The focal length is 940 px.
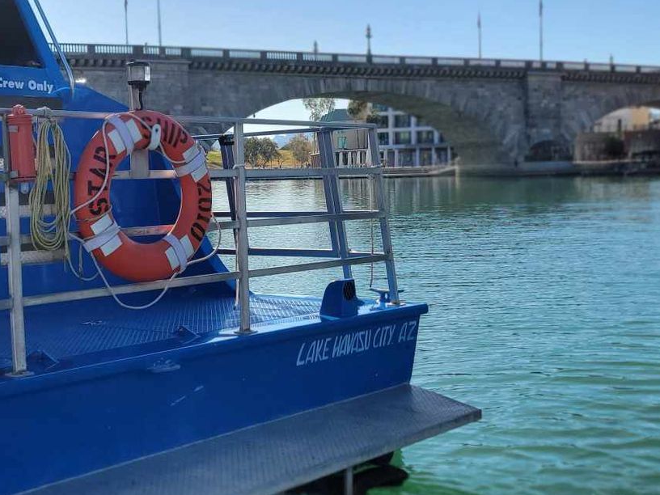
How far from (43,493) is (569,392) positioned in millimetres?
5550

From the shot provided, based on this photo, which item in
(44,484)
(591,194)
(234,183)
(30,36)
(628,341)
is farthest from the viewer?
(591,194)

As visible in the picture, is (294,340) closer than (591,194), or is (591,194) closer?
(294,340)

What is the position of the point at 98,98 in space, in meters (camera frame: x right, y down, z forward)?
(-1.74, -1.12, 6.94)

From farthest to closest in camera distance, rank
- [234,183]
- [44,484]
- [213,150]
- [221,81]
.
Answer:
[221,81] > [213,150] > [234,183] > [44,484]

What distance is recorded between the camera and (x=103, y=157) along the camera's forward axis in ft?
15.7

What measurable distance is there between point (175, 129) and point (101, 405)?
158 cm

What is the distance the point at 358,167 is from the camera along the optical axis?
5771 mm

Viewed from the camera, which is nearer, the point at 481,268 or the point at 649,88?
the point at 481,268

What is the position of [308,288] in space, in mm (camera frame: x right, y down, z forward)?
(-323, 591, 13922)

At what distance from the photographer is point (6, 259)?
14.0ft

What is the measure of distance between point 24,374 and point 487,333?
8195mm

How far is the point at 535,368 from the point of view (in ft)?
32.0

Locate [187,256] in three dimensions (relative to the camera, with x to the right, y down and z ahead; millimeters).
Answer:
(-788, 47, 5159)

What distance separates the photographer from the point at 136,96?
6683 millimetres

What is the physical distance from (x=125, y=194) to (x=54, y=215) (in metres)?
2.31

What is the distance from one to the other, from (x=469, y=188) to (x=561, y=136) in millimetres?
17021

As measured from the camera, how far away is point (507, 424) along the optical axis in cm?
779

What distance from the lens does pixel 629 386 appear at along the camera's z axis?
8.87 metres

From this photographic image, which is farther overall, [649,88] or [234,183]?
[649,88]

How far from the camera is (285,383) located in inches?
220

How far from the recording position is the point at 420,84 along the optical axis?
62.5 metres

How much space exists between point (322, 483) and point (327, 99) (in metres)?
56.0
